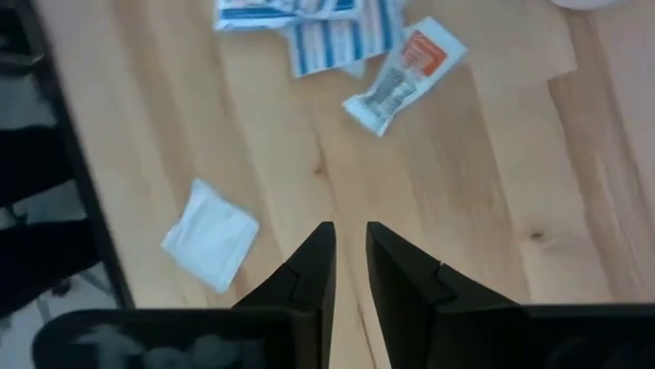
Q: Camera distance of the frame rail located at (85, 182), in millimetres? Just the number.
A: 259
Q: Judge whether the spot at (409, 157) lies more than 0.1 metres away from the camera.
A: Yes.
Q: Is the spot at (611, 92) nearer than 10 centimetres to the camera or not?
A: No.
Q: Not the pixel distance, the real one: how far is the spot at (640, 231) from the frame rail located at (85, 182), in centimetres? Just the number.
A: 35.2
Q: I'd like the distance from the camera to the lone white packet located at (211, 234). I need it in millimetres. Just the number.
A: 227
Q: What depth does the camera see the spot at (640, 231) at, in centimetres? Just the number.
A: 15.4
